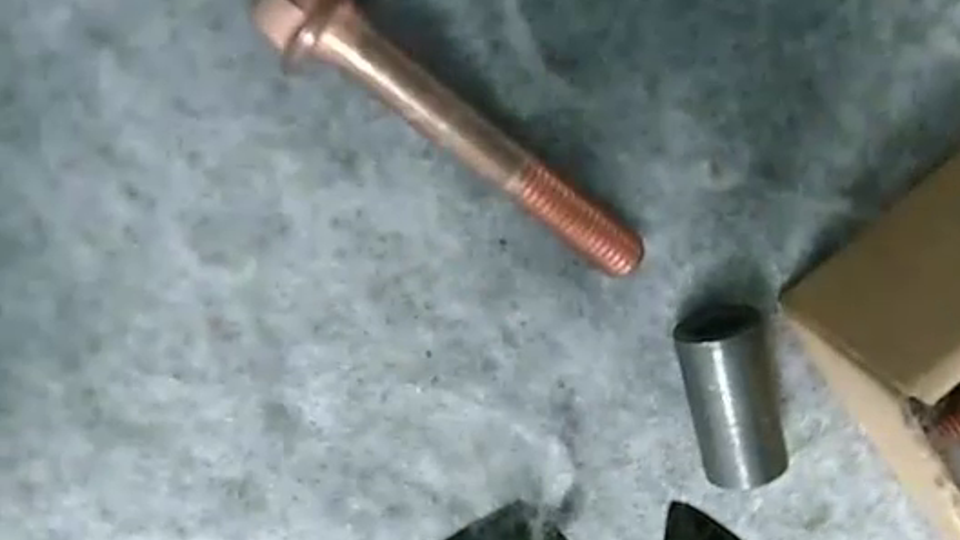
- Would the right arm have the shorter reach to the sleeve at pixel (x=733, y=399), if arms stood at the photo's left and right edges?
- yes
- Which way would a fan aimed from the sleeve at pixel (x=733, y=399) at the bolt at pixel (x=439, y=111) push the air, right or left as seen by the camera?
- left
